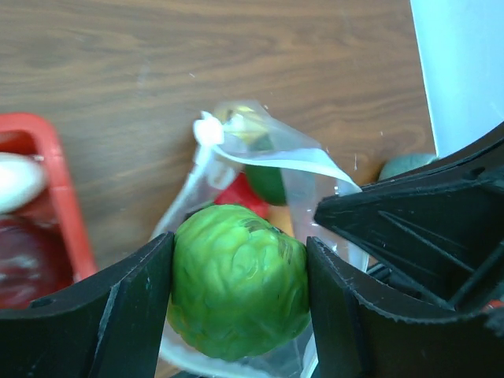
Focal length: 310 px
**Question:** the bumpy green fruit at [239, 305], width
**Answer:** 5.7 centimetres

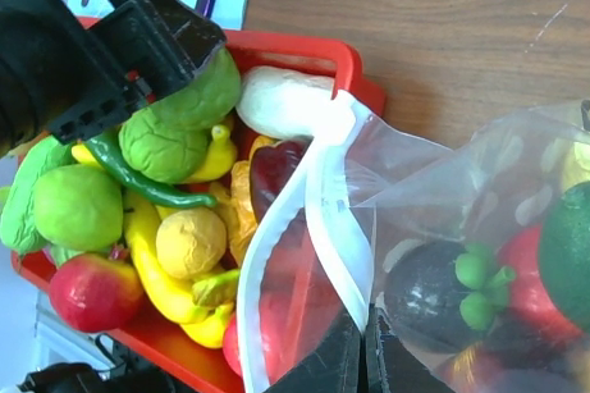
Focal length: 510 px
**Question:** the wrinkled yellow-orange fruit at [192, 236], width
**Answer:** 6.1 centimetres

